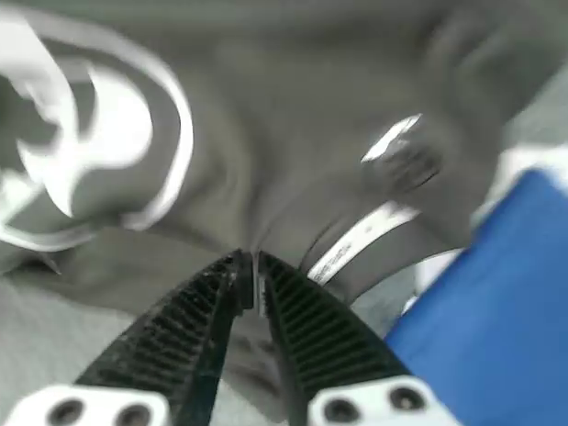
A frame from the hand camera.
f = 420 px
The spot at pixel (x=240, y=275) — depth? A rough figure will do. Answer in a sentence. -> The spot at pixel (x=240, y=275) is at a depth of 125 mm.
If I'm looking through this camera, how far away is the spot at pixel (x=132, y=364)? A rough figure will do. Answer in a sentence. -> From the viewpoint of this photo, the spot at pixel (x=132, y=364) is 87 mm away.
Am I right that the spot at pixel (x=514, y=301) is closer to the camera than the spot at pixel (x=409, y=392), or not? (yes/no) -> no
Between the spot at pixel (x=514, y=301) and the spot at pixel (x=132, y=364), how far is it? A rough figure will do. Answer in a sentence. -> The 3D distance between the spot at pixel (x=132, y=364) and the spot at pixel (x=514, y=301) comes to 141 mm.
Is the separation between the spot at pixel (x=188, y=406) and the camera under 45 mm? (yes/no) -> no
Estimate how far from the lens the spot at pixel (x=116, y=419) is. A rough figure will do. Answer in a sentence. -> The camera sees the spot at pixel (x=116, y=419) at a depth of 72 mm.
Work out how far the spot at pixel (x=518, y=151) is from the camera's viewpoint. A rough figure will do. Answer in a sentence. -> From where the picture was taken, the spot at pixel (x=518, y=151) is about 171 mm away.
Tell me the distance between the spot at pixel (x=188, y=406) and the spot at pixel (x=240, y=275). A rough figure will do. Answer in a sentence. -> The segment joining the spot at pixel (x=188, y=406) and the spot at pixel (x=240, y=275) has a length of 48 mm.
